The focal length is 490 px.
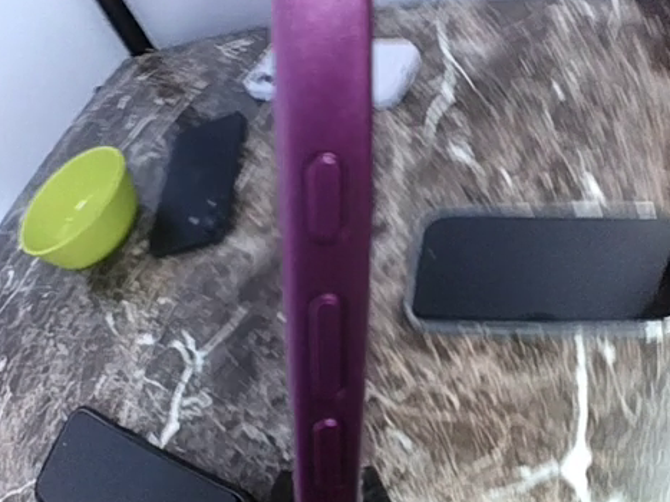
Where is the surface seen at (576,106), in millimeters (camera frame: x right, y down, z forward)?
(169, -98, 305)

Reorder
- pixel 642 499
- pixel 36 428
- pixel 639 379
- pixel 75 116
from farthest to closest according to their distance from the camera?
pixel 75 116 → pixel 36 428 → pixel 639 379 → pixel 642 499

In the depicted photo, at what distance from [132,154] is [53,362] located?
0.739 ft

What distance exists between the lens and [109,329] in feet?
1.08

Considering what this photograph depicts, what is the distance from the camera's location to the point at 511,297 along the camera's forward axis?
23.8cm

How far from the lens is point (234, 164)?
381mm

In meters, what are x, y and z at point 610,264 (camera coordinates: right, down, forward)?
(0.142, 0.008, 0.227)

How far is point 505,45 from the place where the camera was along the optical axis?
0.37 m

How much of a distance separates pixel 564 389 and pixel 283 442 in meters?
0.14

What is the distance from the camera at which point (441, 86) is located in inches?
14.27

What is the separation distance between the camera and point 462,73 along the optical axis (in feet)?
1.19

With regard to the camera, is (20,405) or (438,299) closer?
(438,299)

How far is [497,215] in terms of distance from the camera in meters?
0.27

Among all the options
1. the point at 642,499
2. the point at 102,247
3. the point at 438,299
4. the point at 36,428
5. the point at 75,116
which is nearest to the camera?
the point at 642,499

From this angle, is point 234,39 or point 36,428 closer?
point 36,428

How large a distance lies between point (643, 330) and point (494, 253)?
90 millimetres

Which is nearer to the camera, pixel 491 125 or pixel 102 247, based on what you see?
pixel 491 125

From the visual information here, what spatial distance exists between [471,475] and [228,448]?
12.7 cm

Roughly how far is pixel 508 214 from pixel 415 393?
11.1 cm

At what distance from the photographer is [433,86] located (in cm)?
36.4

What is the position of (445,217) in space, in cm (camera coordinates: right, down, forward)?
(6.4, -1.9, 27.9)

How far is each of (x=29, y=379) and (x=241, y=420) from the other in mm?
200

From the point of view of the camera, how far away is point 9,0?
483 mm
